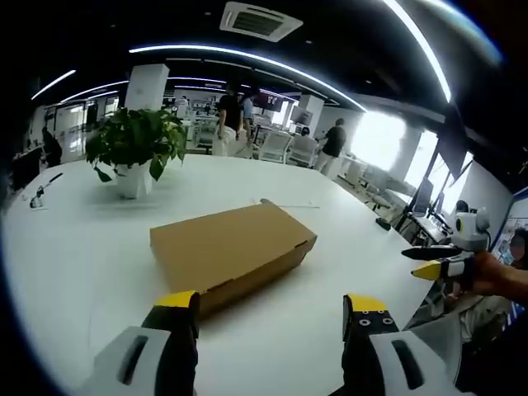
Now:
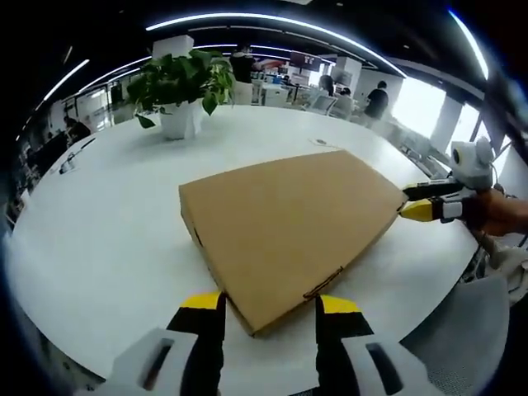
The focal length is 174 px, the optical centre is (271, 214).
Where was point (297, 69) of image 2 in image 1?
[260, 110]
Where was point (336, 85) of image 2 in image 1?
[296, 125]
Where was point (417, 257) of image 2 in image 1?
hidden
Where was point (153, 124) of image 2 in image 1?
[109, 179]
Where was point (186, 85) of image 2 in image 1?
[135, 147]
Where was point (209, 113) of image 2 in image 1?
[156, 178]
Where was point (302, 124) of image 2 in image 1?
[250, 178]
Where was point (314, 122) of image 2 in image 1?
[264, 174]
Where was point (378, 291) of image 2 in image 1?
[302, 355]
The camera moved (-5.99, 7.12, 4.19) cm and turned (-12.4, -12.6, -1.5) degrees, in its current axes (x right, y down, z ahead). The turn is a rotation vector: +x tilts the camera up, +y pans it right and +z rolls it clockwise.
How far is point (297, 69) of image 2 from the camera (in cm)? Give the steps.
Same point in image 1: (260, 110)
Lens distortion: too large to triangulate
Depth by eye ~ 231.5 cm
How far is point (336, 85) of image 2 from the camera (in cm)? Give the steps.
Same point in image 1: (296, 125)
Lens distortion: too large to triangulate
Depth by eye ~ 253.9 cm
